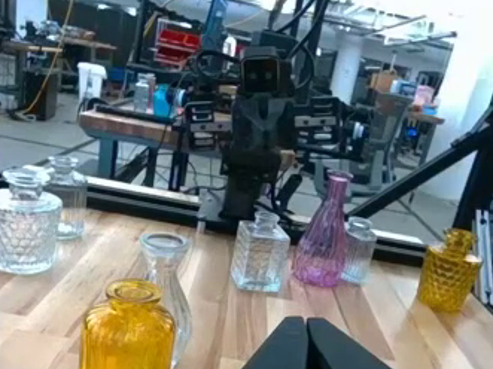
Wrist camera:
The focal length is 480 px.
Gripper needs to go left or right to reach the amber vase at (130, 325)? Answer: Left!
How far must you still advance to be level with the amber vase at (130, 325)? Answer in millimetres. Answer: 172 millimetres more.
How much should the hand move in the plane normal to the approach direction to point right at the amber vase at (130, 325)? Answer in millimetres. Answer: It's 96 millimetres to the left and 89 millimetres down.
